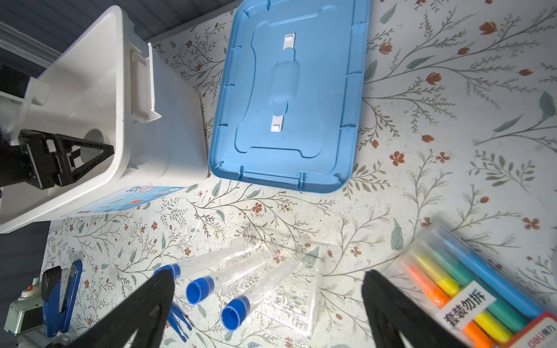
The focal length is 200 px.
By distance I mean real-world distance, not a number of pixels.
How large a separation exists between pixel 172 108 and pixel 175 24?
1.132 ft

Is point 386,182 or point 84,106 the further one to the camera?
point 84,106

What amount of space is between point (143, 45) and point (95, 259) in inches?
19.01

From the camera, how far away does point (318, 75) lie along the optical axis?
0.307 metres

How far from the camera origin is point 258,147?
1.092 ft

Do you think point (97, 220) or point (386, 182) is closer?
point (386, 182)

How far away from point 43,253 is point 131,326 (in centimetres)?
86.5

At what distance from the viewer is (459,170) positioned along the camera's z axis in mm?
224

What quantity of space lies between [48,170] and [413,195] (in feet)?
1.583

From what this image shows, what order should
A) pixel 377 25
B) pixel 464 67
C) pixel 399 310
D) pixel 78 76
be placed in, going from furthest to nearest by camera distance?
1. pixel 78 76
2. pixel 377 25
3. pixel 464 67
4. pixel 399 310

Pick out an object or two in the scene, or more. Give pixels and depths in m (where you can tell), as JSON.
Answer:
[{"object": "test tubes", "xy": [238, 273]}, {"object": "table cover", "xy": [452, 120], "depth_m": 0.234}, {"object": "highlighter pack", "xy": [470, 280], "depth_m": 0.195}, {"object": "blue lid", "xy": [286, 90], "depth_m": 0.326}]

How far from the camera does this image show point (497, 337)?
0.598ft

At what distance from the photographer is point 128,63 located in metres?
0.239

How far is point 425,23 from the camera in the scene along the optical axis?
262 mm

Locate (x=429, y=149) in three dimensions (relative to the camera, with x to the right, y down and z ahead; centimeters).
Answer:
(19.7, -2.2, 23.8)

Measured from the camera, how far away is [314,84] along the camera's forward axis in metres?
0.308

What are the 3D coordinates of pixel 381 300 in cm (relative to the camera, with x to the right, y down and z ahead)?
(4.6, 5.0, 7.9)

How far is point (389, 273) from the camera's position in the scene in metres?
0.234
